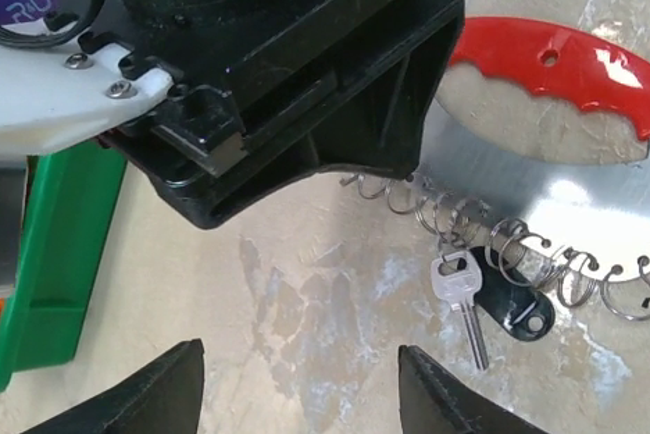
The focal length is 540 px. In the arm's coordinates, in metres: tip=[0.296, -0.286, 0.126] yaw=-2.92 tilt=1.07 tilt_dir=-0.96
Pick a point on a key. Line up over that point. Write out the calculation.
Key: at (454, 274)
Going straight down, the gripper lands at: (454, 343)
Error right in the picture ≈ 0.001 m
Error up in the picture ≈ 0.032 m
Picture right, in the arm's axes = (cos(yaw), sin(yaw)) = (cos(-2.92), sin(-2.92)) = (-0.976, -0.220)
Picture up, in the arm's axes = (-sin(yaw), cos(yaw)) = (0.220, -0.976)
Move = error right · picture right + error up · picture up = 0.001 · (-0.976, -0.220) + 0.032 · (0.220, -0.976) = (0.006, -0.031) m
Goal = tip + move = (0.296, -0.286) + (0.006, -0.031) = (0.302, -0.317) m
Length of the move = √(0.006² + (-0.031)²) = 0.032 m
Lined up to begin with (within 0.02 m)? 0.032 ≥ 0.02, so no
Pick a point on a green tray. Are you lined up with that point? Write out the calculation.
Green tray: at (75, 188)
Going straight down, the gripper lands at: (454, 343)
Error right in the picture ≈ -0.231 m
Error up in the picture ≈ 0.094 m
Picture right, in the arm's axes = (cos(yaw), sin(yaw)) = (cos(-2.92), sin(-2.92)) = (-0.976, -0.220)
Picture up, in the arm's axes = (-sin(yaw), cos(yaw)) = (0.220, -0.976)
Move = error right · picture right + error up · picture up = -0.231 · (-0.976, -0.220) + 0.094 · (0.220, -0.976) = (0.246, -0.041) m
Goal = tip + move = (0.296, -0.286) + (0.246, -0.041) = (0.542, -0.327) m
Length of the move = √(0.246² + (-0.041)²) = 0.249 m
Lined up (within 0.02 m)? 0.249 ≥ 0.02, so no
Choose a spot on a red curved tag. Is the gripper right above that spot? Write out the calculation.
Red curved tag: at (557, 60)
Going straight down, the gripper lands at: (454, 343)
Error right in the picture ≈ 0.049 m
Error up in the picture ≈ 0.119 m
Picture right, in the arm's axes = (cos(yaw), sin(yaw)) = (cos(-2.92), sin(-2.92)) = (-0.976, -0.220)
Picture up, in the arm's axes = (-sin(yaw), cos(yaw)) = (0.220, -0.976)
Move = error right · picture right + error up · picture up = 0.049 · (-0.976, -0.220) + 0.119 · (0.220, -0.976) = (-0.022, -0.127) m
Goal = tip + move = (0.296, -0.286) + (-0.022, -0.127) = (0.274, -0.413) m
Length of the move = √((-0.022)² + (-0.127)²) = 0.129 m
Lined up (within 0.02 m)? 0.129 ≥ 0.02, so no
